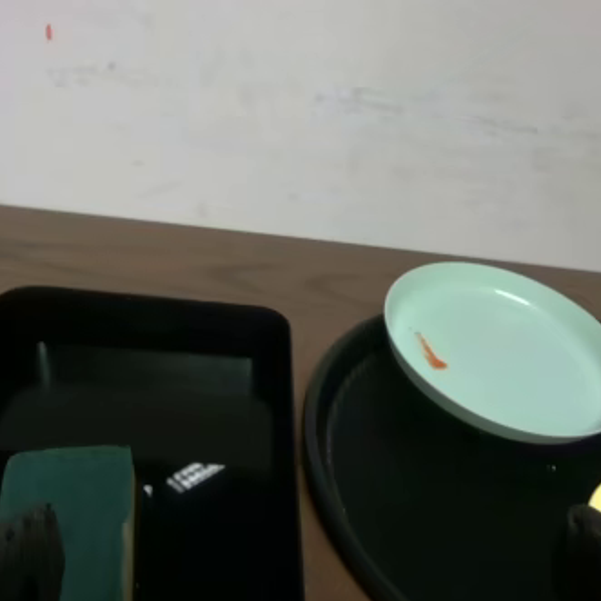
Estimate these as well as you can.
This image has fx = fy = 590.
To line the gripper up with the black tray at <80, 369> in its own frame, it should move 150 mm left and 122 mm down.
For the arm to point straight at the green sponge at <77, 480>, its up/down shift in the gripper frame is 110 mm down.
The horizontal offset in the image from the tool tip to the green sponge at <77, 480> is 107 mm left.
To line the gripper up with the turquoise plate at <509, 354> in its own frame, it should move 149 mm right and 139 mm down.
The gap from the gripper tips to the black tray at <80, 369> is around 328 mm.
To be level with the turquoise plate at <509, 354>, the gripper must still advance 315 mm.
